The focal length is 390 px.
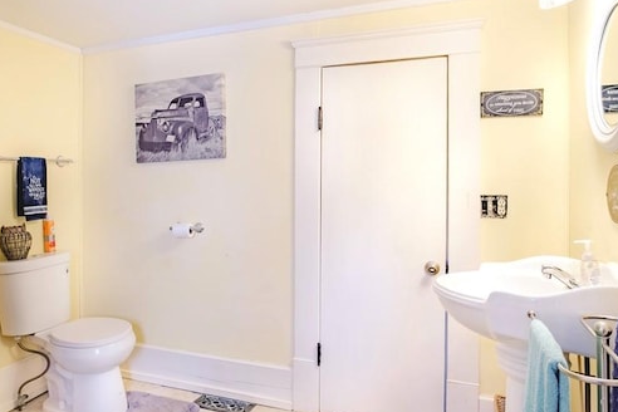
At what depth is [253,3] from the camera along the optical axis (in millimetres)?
2023

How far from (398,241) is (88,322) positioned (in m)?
1.84

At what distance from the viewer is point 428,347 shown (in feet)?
6.78

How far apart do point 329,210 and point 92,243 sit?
169cm

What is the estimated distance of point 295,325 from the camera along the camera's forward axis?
7.31ft

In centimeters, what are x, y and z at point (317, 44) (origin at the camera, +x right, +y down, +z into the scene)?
(4, -88, 212)

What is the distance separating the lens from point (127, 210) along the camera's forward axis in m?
2.54

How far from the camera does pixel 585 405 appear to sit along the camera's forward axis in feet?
3.89

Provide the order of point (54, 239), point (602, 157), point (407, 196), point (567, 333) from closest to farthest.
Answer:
point (567, 333), point (602, 157), point (407, 196), point (54, 239)

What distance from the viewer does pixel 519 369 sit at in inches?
55.4

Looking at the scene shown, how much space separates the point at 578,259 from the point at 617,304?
0.62 m

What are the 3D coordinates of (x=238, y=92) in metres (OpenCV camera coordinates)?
(-0.42, -0.67, 2.29)

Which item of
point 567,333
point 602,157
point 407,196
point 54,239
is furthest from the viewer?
point 54,239

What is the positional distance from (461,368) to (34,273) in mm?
2335

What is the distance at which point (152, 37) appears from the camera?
95.2 inches

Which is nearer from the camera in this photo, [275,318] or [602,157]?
[602,157]

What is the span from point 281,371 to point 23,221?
1.79 metres

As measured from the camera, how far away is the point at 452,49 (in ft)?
6.44

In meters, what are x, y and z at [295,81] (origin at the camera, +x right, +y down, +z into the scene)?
(-0.08, -0.70, 2.17)

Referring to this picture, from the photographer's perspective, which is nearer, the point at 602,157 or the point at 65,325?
the point at 602,157

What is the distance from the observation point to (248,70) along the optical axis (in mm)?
2268

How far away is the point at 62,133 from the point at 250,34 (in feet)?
4.66
